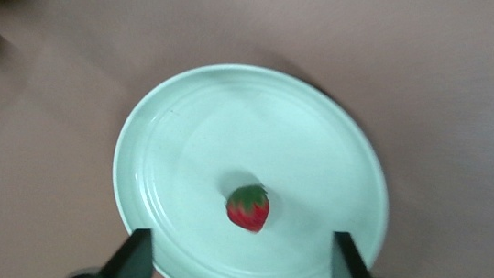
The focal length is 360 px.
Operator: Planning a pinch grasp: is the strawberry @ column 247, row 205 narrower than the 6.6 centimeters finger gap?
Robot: Yes.
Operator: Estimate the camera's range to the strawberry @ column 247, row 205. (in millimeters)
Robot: 250 millimeters.
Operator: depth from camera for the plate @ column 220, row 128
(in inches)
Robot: 10.0 inches.
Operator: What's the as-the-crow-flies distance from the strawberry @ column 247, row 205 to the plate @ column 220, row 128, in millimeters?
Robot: 57 millimeters.
